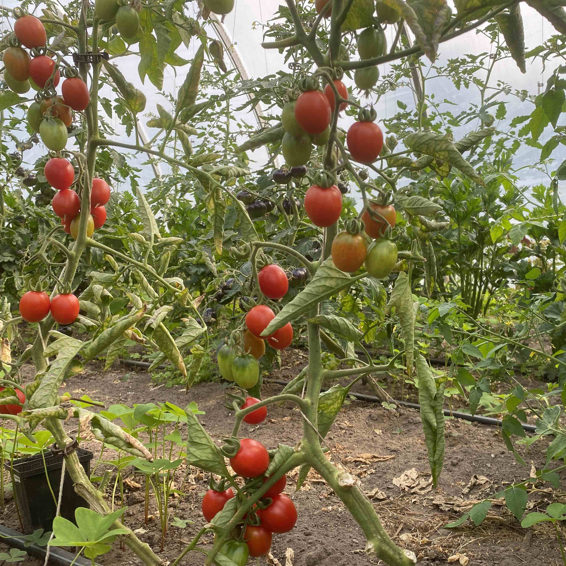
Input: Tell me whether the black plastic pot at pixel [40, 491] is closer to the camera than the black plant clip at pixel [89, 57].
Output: No.
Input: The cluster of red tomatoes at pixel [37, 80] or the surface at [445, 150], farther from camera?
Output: cluster of red tomatoes at pixel [37, 80]
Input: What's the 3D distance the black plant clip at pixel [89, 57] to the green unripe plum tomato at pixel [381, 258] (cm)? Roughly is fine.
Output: 43
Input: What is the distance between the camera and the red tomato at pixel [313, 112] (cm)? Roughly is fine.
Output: 69
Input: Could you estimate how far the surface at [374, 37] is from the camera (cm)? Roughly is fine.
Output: 73
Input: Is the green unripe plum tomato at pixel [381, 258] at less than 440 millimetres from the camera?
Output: No.
